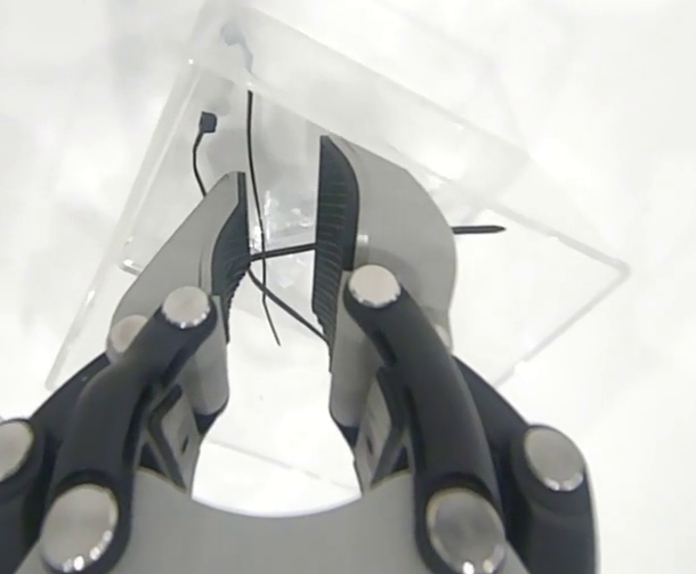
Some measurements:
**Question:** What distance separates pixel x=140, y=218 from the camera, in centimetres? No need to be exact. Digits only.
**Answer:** 14

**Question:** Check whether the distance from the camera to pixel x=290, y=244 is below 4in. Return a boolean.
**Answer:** False

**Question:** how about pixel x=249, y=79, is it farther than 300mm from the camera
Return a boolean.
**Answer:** False

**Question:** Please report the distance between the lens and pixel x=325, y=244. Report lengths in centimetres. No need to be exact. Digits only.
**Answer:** 10

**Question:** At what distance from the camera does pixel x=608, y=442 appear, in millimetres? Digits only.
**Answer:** 229

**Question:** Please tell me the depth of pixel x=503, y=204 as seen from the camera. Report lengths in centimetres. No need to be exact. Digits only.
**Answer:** 15

